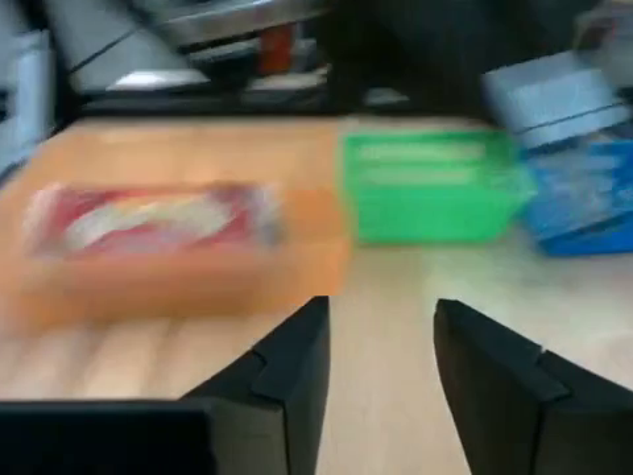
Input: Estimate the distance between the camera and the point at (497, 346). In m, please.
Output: Seen from the camera, the point at (497, 346) lies at a depth of 0.074 metres.
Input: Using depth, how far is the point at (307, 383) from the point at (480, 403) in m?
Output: The vector from the point at (307, 383) to the point at (480, 403) has a length of 0.032 metres.
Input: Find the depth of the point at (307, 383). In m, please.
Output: The estimated depth of the point at (307, 383) from the camera is 0.074 metres.
